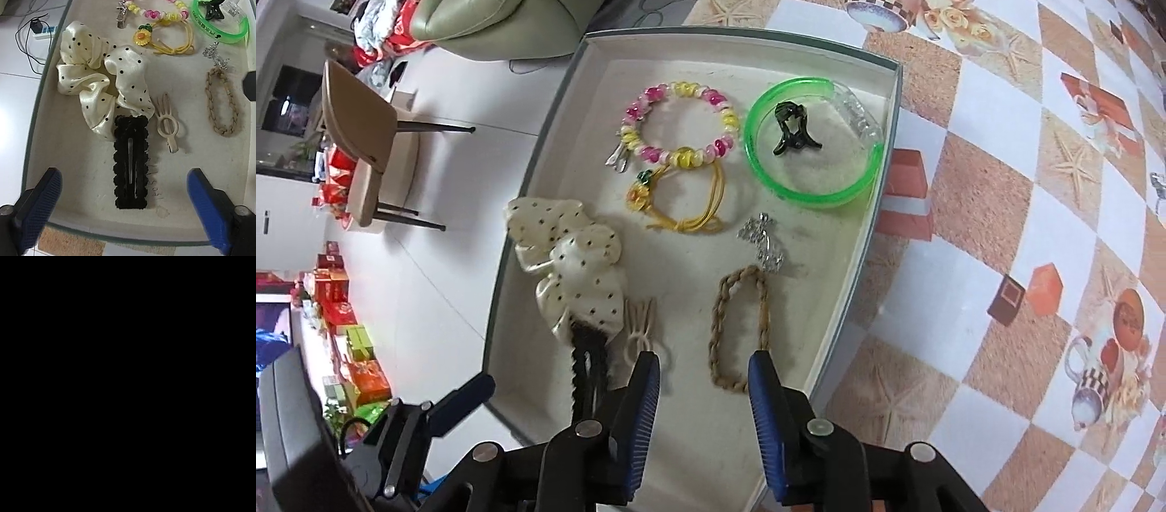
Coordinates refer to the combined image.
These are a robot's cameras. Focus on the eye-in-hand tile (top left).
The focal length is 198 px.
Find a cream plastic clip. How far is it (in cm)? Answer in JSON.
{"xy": [169, 123], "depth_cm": 17.4}
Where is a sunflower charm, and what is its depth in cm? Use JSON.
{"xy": [142, 37], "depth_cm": 18.3}
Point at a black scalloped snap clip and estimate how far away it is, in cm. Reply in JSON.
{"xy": [131, 161], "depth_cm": 16.2}
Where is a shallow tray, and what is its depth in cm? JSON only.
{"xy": [71, 5], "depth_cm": 17.4}
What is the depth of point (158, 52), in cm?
18.7
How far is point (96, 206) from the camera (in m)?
0.162
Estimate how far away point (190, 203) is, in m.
0.163
